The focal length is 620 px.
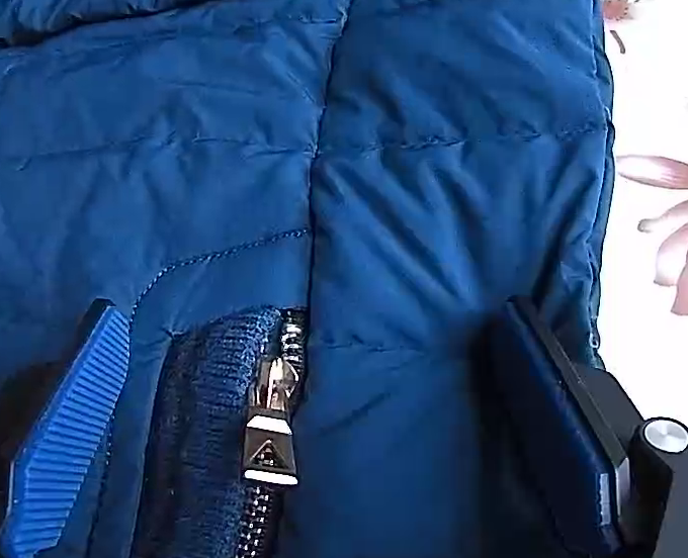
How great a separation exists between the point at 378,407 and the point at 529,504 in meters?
0.033

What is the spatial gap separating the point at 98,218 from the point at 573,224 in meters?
0.109

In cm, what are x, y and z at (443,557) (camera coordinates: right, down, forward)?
(1.7, 4.8, 9.9)

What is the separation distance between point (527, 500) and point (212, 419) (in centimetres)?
6.0

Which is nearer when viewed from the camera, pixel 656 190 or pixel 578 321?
pixel 578 321

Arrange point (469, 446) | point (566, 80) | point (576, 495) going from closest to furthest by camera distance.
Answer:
point (576, 495) < point (469, 446) < point (566, 80)

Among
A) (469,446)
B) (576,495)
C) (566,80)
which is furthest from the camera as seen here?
(566,80)

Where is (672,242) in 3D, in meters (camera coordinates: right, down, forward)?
(0.078, -0.006, 0.134)

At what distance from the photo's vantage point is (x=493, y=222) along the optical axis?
0.412ft

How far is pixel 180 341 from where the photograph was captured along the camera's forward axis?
0.128 m

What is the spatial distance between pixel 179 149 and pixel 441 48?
2.79 inches

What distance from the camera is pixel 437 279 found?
123mm

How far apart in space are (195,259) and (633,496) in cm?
10.0

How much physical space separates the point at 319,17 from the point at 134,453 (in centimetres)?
12.5

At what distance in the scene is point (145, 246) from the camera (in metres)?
0.139

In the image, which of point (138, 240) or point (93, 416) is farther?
point (138, 240)

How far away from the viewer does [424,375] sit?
0.382 feet

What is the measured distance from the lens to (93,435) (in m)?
0.097

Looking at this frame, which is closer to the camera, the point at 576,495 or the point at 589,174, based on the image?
the point at 576,495

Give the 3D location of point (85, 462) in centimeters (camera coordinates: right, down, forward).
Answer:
(-4.0, 3.1, 9.1)

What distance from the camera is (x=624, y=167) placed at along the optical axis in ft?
0.483

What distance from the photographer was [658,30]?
6.64 inches

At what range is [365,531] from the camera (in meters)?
0.104
